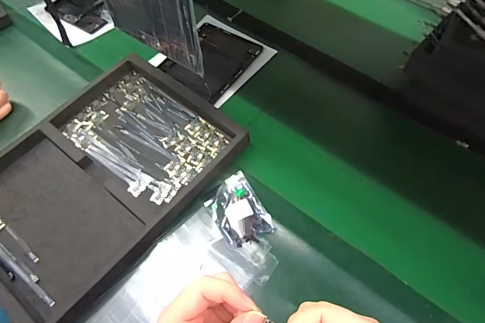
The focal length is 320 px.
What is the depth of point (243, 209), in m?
0.504
